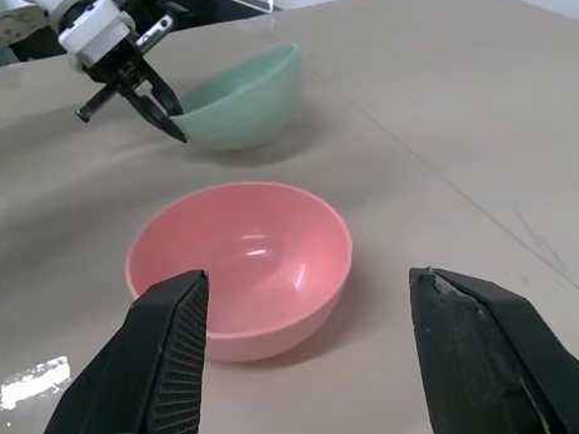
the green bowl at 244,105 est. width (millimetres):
117
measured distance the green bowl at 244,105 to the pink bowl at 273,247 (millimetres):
135
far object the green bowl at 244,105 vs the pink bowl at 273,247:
green bowl
